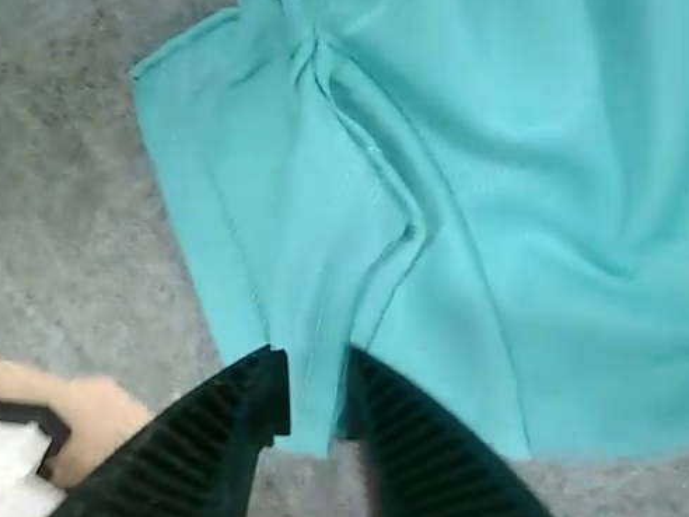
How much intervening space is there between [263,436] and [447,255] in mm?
66

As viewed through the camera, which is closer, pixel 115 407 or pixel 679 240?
pixel 679 240

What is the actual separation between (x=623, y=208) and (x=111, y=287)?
14.1 cm

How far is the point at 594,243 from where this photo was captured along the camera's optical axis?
15.8 cm

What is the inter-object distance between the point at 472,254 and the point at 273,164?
54mm

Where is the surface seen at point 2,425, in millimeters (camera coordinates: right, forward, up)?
(-118, 216, -57)

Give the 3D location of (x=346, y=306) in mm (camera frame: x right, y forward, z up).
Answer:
(1, 164, -12)

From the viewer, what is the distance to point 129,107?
0.524 ft

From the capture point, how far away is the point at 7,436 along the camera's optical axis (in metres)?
0.213

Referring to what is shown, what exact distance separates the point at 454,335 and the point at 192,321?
0.079 m

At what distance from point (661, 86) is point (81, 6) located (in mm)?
131

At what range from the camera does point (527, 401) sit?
178 millimetres

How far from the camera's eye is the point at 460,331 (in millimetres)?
168

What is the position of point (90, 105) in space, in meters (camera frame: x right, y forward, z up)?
(-0.064, 0.160, 0.038)

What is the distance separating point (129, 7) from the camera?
0.148 metres

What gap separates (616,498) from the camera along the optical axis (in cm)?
21.6

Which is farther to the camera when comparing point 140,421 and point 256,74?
point 140,421

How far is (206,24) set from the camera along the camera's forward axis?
0.148 m

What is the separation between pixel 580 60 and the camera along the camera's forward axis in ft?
0.450

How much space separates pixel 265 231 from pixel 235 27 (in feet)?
0.165
